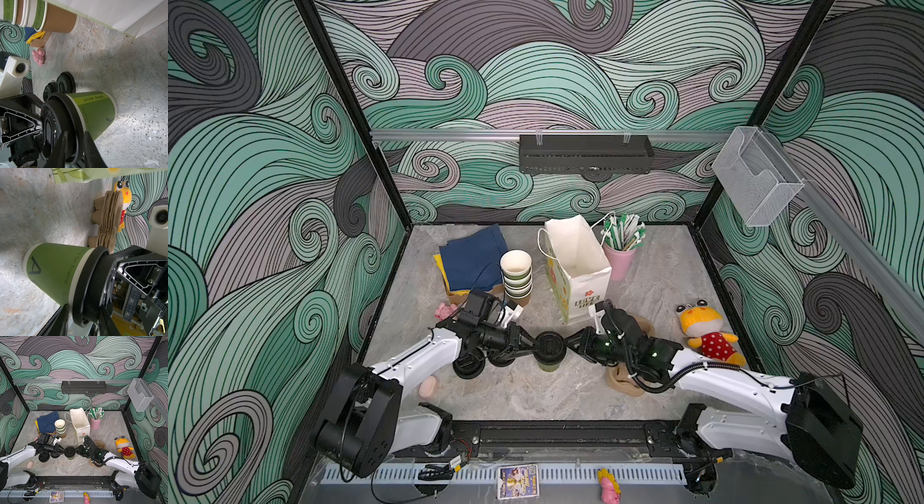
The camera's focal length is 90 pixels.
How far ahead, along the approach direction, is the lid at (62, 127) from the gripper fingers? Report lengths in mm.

10 mm

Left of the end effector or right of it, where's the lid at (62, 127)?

left

